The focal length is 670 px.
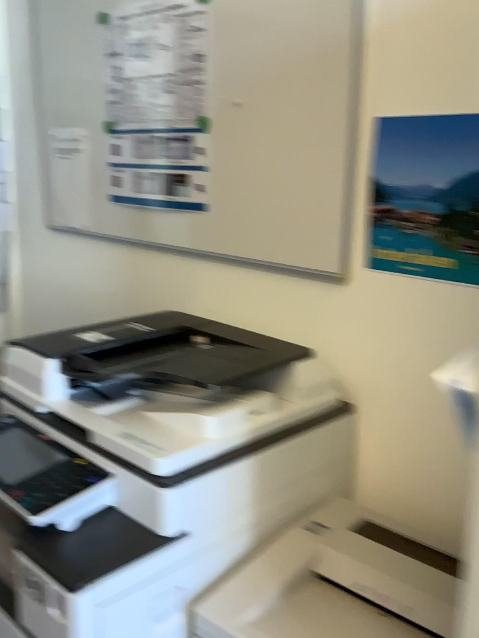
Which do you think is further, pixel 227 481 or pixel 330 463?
pixel 330 463

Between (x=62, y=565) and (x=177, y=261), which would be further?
(x=177, y=261)

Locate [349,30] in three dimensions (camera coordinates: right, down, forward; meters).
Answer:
(0.21, -0.55, 1.27)

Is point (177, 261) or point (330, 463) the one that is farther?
point (177, 261)

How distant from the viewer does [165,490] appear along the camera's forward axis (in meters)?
1.12

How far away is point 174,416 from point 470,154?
2.19ft

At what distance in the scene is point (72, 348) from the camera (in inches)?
56.4

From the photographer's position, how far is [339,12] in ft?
4.30

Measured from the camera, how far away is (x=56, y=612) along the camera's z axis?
101 cm

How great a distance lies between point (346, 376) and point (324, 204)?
360 mm

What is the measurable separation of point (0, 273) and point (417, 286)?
1554 mm

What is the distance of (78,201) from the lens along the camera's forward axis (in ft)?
6.66

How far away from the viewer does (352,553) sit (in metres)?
1.13

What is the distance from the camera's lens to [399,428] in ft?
4.39

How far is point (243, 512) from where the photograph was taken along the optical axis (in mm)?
1196

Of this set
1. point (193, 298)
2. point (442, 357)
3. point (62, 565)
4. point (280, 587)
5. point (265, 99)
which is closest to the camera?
point (62, 565)

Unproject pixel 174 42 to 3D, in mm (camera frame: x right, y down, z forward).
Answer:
(-153, -656, 1563)

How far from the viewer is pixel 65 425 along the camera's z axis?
1.17 metres

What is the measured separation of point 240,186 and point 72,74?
2.54ft

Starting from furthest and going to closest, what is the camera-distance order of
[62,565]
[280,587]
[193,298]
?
[193,298], [280,587], [62,565]

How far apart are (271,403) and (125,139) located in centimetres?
90

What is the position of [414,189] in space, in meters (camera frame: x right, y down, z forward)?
(0.32, -0.24, 1.23)

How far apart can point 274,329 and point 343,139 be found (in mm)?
471
